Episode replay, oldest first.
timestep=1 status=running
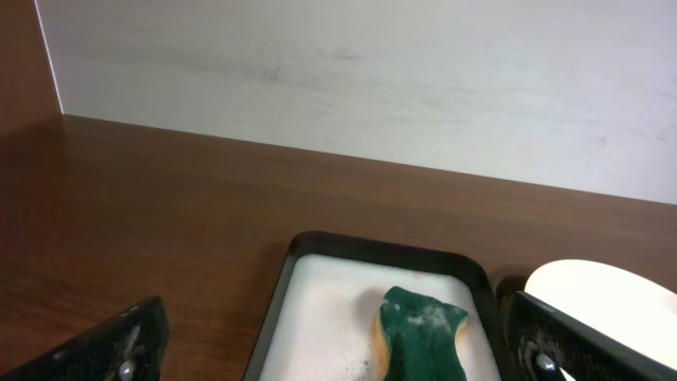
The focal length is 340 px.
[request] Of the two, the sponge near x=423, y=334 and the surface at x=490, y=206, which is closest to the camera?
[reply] the sponge near x=423, y=334
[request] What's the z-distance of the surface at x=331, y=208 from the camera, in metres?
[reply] ~0.448 meters
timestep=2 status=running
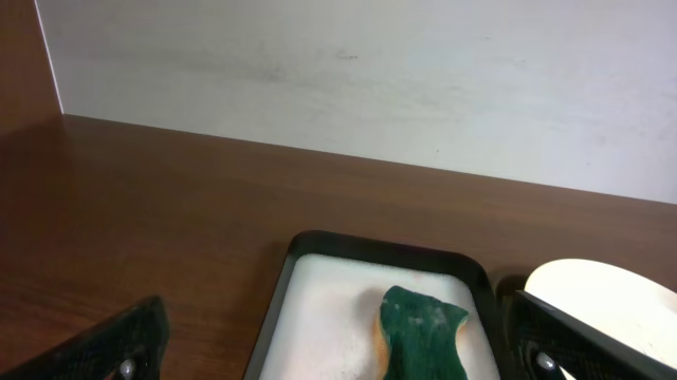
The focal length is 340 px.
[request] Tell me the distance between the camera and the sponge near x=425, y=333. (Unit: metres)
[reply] ~0.263 meters
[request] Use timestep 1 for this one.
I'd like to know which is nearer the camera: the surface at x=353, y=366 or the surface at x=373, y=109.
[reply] the surface at x=353, y=366
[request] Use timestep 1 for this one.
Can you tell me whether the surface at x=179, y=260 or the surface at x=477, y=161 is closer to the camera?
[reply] the surface at x=179, y=260
